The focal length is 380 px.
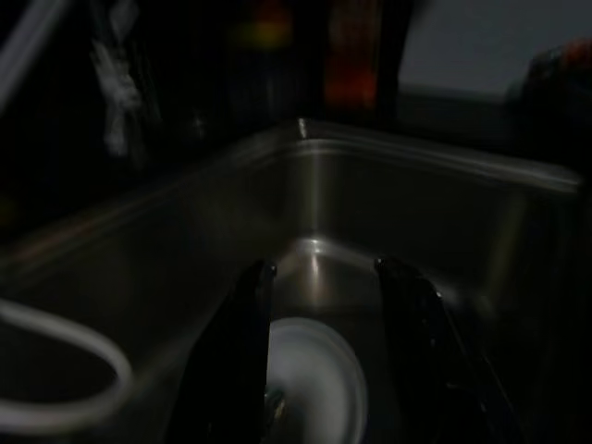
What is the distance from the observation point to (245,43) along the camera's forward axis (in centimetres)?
50.7

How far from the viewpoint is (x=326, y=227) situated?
590 millimetres

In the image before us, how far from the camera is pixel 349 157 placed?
1.779 feet

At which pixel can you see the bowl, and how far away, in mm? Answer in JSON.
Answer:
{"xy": [314, 392], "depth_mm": 364}

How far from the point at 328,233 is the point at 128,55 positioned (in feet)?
1.18

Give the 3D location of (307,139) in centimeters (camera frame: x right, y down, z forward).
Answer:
(1.2, -12.1, 55.7)

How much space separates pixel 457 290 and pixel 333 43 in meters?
0.40

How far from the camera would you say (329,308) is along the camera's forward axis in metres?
0.52

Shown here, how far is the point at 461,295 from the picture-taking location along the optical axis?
50.3 cm

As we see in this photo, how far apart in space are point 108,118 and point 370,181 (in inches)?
13.27

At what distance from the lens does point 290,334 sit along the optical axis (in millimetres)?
394

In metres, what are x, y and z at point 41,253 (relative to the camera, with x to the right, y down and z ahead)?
(-0.220, 0.028, 0.320)

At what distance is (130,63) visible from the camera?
14.20 inches

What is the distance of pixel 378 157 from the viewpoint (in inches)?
20.57

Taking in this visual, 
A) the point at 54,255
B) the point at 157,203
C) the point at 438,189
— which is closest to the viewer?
the point at 54,255

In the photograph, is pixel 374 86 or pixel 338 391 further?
pixel 374 86

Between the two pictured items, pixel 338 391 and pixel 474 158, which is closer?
pixel 338 391

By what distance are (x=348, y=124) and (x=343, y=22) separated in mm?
145
